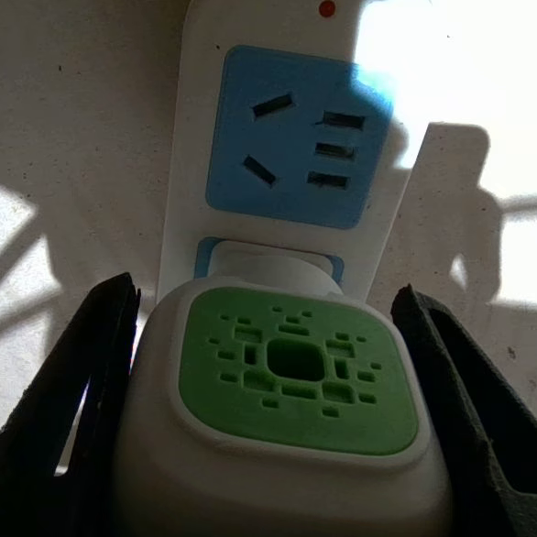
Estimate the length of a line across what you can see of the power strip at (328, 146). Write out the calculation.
True size ≈ 5.0 cm
Opposite edges: (173, 141), (414, 149)
Size in the image = √((414 - 173)² + (149 - 141)²) = 241 px
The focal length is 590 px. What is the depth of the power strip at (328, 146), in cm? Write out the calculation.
Distance from the camera = focal length · true size / size in the image = 590 · 5.0 / 241 = 12.2 cm
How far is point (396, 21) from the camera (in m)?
0.112
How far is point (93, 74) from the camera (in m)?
0.144
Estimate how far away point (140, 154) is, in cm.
15.6
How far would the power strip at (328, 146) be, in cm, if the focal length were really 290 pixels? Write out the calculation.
Distance from the camera = focal length · true size / size in the image = 290 · 5.0 / 241 = 6.0 cm
